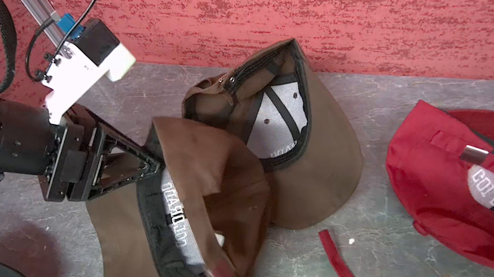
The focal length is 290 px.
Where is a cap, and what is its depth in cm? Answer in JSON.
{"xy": [270, 102], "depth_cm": 46.4}
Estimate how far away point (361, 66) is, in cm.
48.4
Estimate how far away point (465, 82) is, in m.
0.432
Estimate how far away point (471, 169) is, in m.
0.328
